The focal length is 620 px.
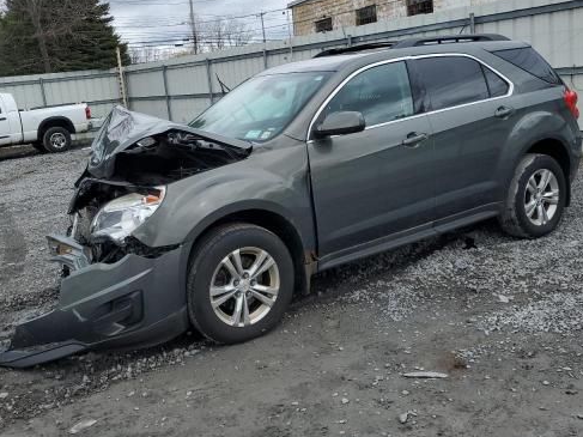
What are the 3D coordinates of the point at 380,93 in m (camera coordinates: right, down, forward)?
(0.66, -0.93, 4.61)

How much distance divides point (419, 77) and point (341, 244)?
1.52 metres

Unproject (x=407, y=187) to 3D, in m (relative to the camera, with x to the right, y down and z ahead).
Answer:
(0.85, -0.23, 4.55)

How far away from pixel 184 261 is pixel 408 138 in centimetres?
194

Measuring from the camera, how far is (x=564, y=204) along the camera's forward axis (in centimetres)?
575

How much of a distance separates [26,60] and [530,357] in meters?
35.3

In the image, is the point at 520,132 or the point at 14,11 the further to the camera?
the point at 14,11

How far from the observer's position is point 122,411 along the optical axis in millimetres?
3255

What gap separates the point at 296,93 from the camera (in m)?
4.52

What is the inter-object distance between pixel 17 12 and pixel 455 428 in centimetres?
3378

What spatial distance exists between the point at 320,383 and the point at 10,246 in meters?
4.88

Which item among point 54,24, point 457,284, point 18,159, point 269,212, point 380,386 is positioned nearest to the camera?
point 380,386

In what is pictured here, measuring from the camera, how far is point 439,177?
4.74 meters

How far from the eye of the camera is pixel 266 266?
3918 mm

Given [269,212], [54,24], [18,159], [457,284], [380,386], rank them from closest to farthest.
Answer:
[380,386] < [269,212] < [457,284] < [18,159] < [54,24]

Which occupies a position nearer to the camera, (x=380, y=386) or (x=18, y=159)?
(x=380, y=386)

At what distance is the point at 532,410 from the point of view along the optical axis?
307 centimetres

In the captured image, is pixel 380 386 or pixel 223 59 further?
pixel 223 59

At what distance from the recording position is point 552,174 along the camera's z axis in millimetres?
5542

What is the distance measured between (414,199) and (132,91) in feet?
64.4

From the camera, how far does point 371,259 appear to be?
5246mm

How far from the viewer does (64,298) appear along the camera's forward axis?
351cm

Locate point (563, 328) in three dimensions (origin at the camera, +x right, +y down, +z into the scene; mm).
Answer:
(1662, 672, 3896)
